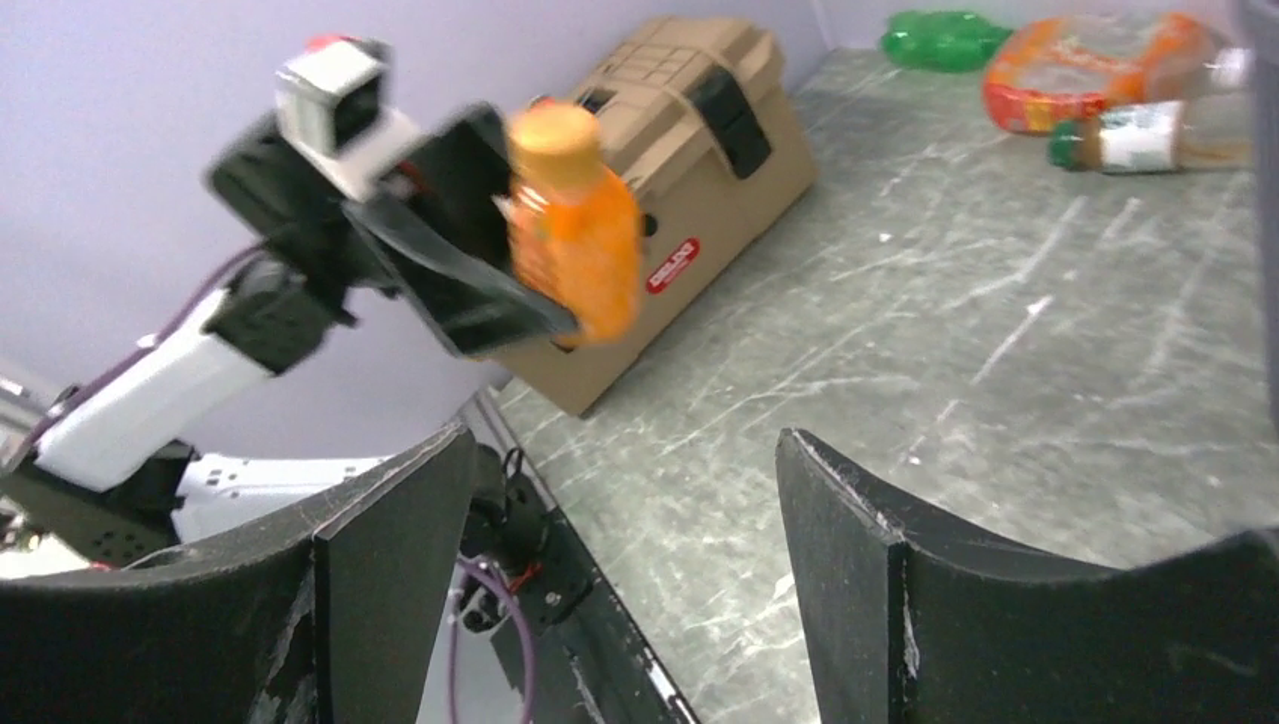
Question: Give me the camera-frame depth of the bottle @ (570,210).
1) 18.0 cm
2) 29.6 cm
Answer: 2

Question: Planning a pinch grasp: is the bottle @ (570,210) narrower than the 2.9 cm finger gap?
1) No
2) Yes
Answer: 1

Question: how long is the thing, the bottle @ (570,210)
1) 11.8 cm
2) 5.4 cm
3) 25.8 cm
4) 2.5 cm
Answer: 1

